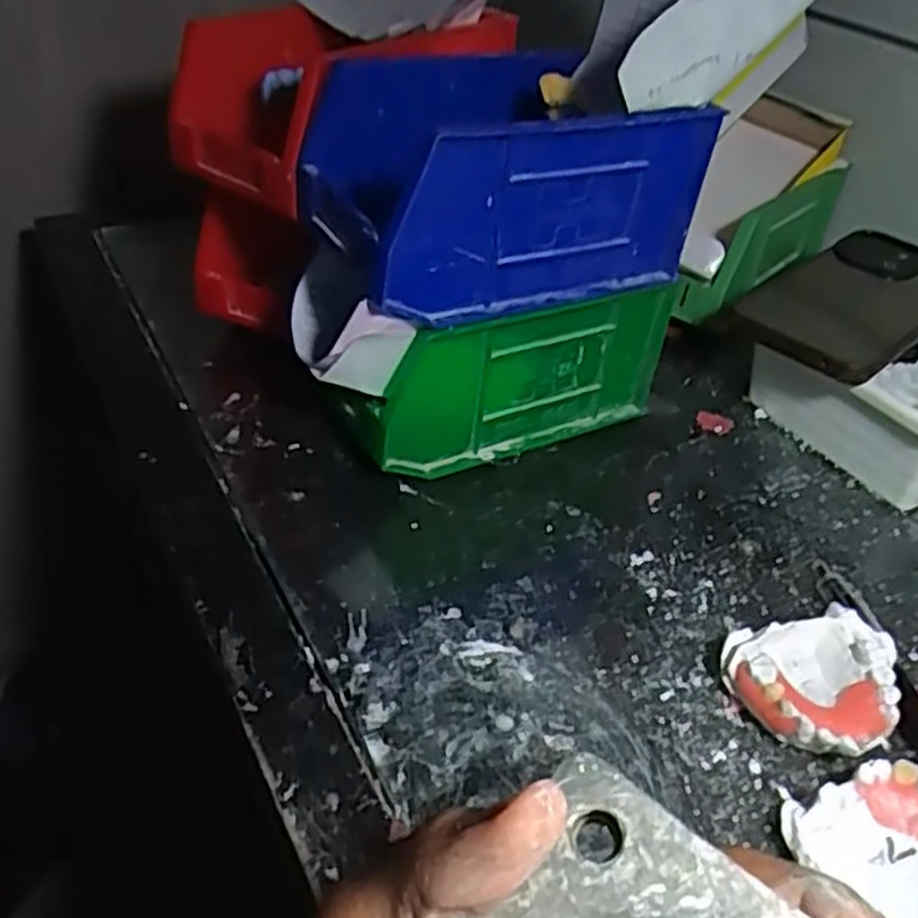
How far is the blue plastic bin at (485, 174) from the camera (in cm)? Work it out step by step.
Endpoints: (297, 190), (705, 177)
Physical span ≈ 19.2 cm
Apparent span = √((705 − 297)² + (190 − 177)²) = 408 px
Focal length ≈ 870 px
Distance = focal length × physical span / apparent span = 870 × 19.2 / 408 = 40.9 cm
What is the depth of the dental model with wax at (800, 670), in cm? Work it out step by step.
Endpoints: (722, 679), (896, 679)
Physical span ≈ 6.9 cm
Apparent span = 896 − 722 = 174 px
Distance = focal length × physical span / apparent span = 870 × 6.9 / 174 = 34.5 cm
